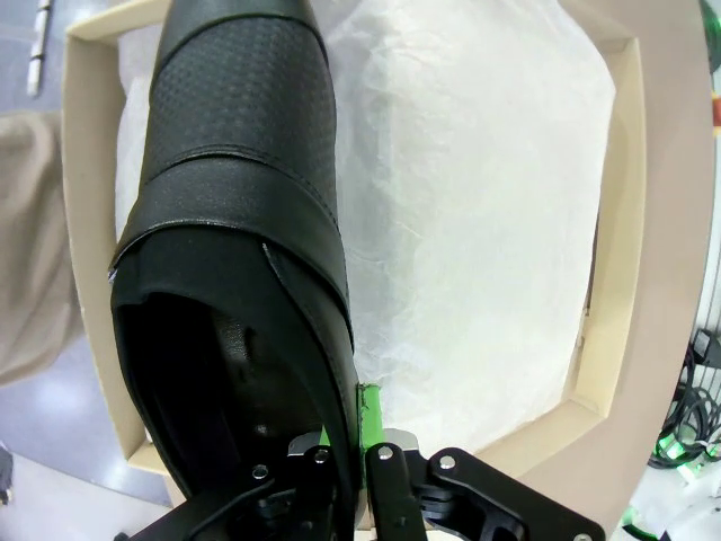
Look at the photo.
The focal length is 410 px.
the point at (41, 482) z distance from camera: 0.355 metres
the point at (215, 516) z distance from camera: 0.081 metres
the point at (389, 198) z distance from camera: 0.177 metres
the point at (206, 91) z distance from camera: 0.096 metres
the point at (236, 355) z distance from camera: 0.120 metres
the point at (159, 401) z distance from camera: 0.106 metres
